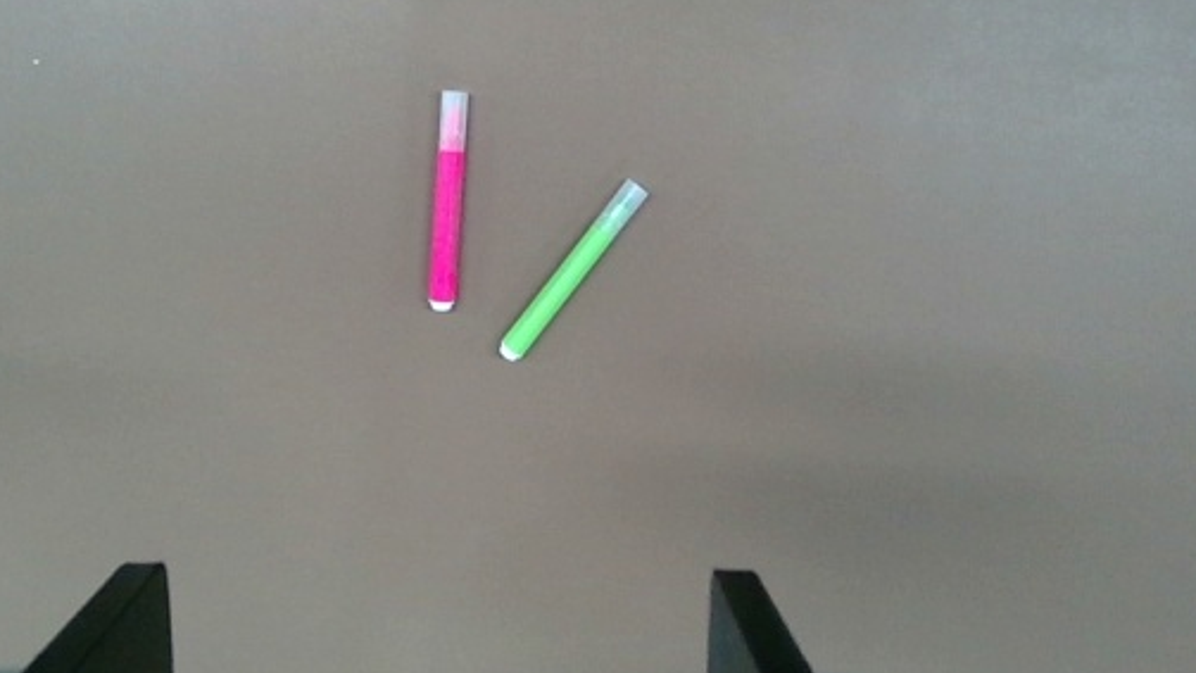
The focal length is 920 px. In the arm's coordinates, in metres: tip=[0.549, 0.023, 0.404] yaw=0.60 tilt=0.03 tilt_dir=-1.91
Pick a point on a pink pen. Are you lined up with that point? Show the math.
Pink pen: at (452, 101)
Spot straight below the gripper: (501, 266)
Offset right in the picture: about -0.028 m
Offset up in the picture: about 0.100 m
Picture right, in the arm's axes = (cos(yaw), sin(yaw)) = (cos(0.60), sin(0.60)) = (0.825, 0.565)
Picture up, in the arm's axes = (-sin(yaw), cos(yaw)) = (-0.565, 0.825)
Move = offset right * picture right + offset up * picture up = -0.028 * (0.825, 0.565) + 0.100 * (-0.565, 0.825) = (-0.080, 0.067) m
Target = tip + move = (0.549, 0.023) + (-0.080, 0.067) = (0.469, 0.090) m
Length of the move = sqrt((-0.080)^2 + 0.067^2) = 0.104 m
Lined up (within 0.02 m)? 0.104 >= 0.02, so no
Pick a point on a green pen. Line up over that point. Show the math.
Green pen: at (617, 212)
Spot straight below the gripper: (501, 266)
Offset right in the picture: about 0.070 m
Offset up in the picture: about 0.033 m
Picture right, in the arm's axes = (cos(yaw), sin(yaw)) = (cos(0.60), sin(0.60)) = (0.825, 0.565)
Picture up, in the arm's axes = (-sin(yaw), cos(yaw)) = (-0.565, 0.825)
Move = offset right * picture right + offset up * picture up = 0.070 * (0.825, 0.565) + 0.033 * (-0.565, 0.825) = (0.039, 0.067) m
Target = tip + move = (0.549, 0.023) + (0.039, 0.067) = (0.588, 0.090) m
Length of the move = sqrt(0.039^2 + 0.067^2) = 0.078 m
Lined up before the move (within 0.02 m)? 0.078 >= 0.02, so no
